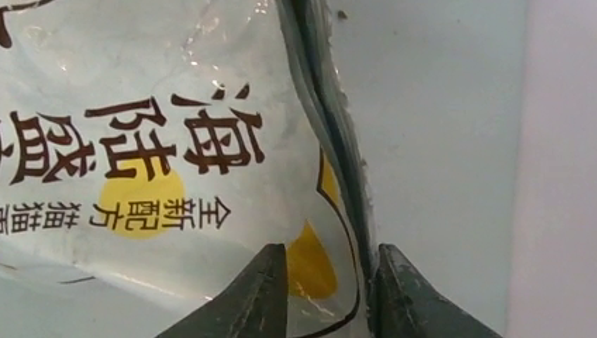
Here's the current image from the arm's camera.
3D dist point <356, 310> to point <279, 286> (mm) = 38
3D dist point <452, 64> to point <279, 295> (mm) = 550
3D dist point <539, 66> to point <448, 10> (mm) = 177
farther object (point <539, 66> | point <279, 286>) = point <539, 66>
depth difference (point <448, 10> farther than point <279, 295>) (mm) = 498
point <356, 310> depth estimate (mm) = 149
farther from viewpoint point <6, 247> vs point <452, 64> = point <452, 64>
